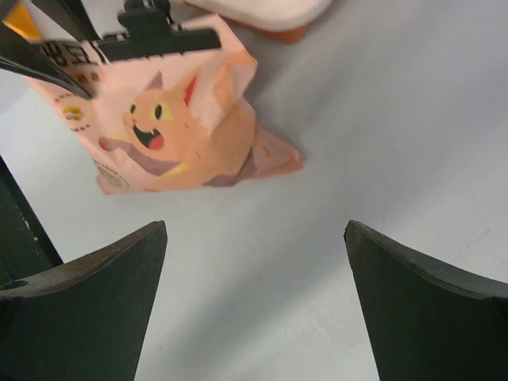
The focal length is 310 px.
tcp to the pink-beige litter bag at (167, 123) along the approach axis, how far
Use mm. Leave out the unit.
146
tcp to the black clip at (151, 36) along the approach axis, how far
Use mm. Leave out the unit.
166
If you want to line up with the black clip at (151, 36), is it a left or a right move?
left
Is the pink-beige litter bag on the gripper's right or left side?
left
